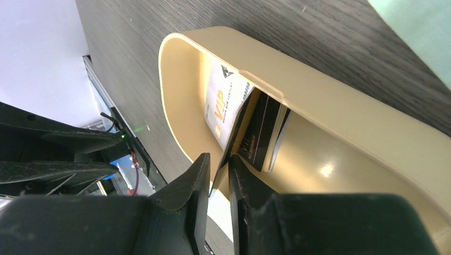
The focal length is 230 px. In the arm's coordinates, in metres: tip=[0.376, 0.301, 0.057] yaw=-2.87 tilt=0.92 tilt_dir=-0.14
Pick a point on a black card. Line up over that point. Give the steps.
Black card: at (262, 133)
Spot straight below the gripper: (248, 142)
Offset right in the picture ≈ 0.009 m
Offset up in the picture ≈ 0.011 m
Picture right, in the arm's axes = (cos(yaw), sin(yaw)) = (cos(-2.87), sin(-2.87)) = (-0.963, -0.268)
Picture up, in the arm's axes = (-sin(yaw), cos(yaw)) = (0.268, -0.963)
Move = offset right * picture right + offset up * picture up = 0.009 * (-0.963, -0.268) + 0.011 * (0.268, -0.963) = (-0.006, -0.013) m
New position = tip + move = (0.376, 0.301) + (-0.006, -0.013) = (0.370, 0.288) m
Distance to move = sqrt((-0.006)^2 + (-0.013)^2) = 0.014 m
Lined up before the move (within 0.02 m)? 0.014 < 0.02, so yes
